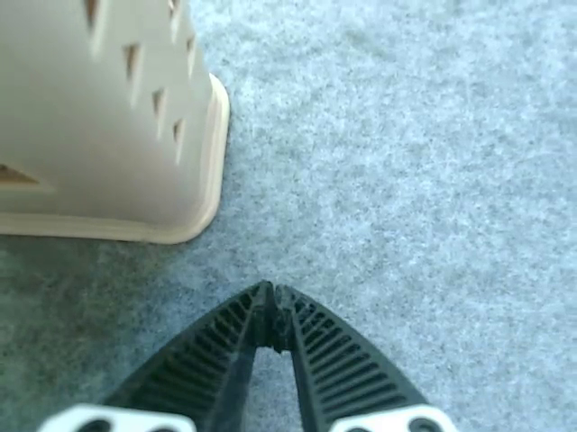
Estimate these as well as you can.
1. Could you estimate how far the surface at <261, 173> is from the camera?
Around 16.1 cm.
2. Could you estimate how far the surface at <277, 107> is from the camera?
Around 16.8 cm.
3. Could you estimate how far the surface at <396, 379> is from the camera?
Around 8.6 cm.
